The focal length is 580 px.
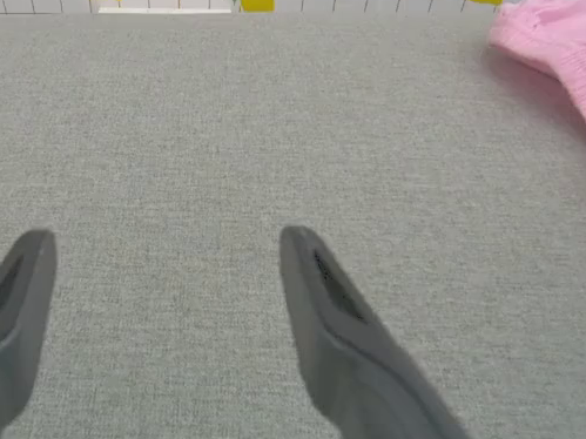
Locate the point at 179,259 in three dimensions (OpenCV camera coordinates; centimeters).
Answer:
(-4.7, 1.7, 23.8)

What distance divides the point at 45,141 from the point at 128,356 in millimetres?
141

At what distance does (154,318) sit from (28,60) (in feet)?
0.759

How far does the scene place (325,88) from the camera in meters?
0.340

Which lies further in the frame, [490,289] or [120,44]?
[120,44]

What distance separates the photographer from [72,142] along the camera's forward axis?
0.937 feet

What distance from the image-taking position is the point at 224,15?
427 mm

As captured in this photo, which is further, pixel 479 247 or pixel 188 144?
pixel 188 144

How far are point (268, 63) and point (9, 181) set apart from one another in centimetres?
17.5

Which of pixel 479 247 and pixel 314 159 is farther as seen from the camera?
pixel 314 159

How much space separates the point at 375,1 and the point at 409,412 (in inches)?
37.31

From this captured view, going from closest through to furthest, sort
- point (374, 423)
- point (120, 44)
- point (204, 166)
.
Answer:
point (374, 423), point (204, 166), point (120, 44)

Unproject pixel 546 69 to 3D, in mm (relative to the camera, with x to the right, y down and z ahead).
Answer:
(135, -83, 355)

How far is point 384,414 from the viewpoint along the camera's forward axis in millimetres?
76

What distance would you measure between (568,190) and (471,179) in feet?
0.135

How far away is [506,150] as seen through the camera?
31.0 centimetres

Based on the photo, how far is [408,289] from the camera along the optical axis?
0.242 meters

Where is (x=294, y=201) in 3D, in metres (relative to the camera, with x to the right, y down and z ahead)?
(0.000, -0.009, 0.269)

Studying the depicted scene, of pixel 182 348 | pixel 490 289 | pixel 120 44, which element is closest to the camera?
pixel 182 348

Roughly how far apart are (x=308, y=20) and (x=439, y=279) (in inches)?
9.82

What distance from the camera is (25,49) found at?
36.4 cm

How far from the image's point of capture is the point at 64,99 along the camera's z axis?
0.316 metres

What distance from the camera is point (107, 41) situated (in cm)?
37.7
